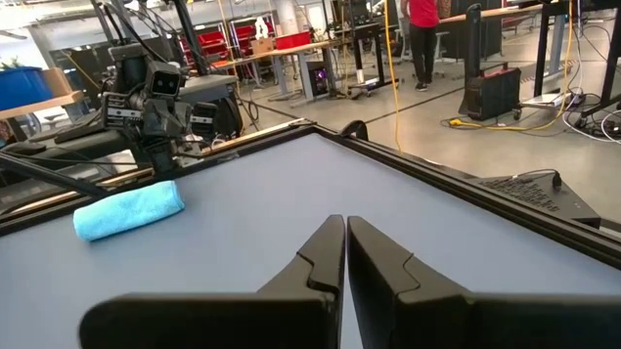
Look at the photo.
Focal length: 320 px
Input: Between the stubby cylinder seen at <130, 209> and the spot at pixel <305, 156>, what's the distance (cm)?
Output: Going straight from the stubby cylinder seen at <130, 209> to the spot at pixel <305, 156> covers 35.2 cm.
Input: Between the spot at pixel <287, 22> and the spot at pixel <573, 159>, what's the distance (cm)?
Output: Going straight from the spot at pixel <287, 22> to the spot at pixel <573, 159> covers 328.2 cm.
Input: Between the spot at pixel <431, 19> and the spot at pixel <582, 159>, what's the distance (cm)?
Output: Going straight from the spot at pixel <431, 19> to the spot at pixel <582, 159> covers 216.4 cm.
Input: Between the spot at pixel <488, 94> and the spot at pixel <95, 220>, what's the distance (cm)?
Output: Going straight from the spot at pixel <488, 94> to the spot at pixel <95, 220> covers 297.2 cm.
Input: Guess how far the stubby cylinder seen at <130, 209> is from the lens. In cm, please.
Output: From the lens, the stubby cylinder seen at <130, 209> is about 49.9 cm away.
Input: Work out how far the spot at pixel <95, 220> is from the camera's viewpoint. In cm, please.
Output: The camera is separated from the spot at pixel <95, 220> by 48.3 cm.
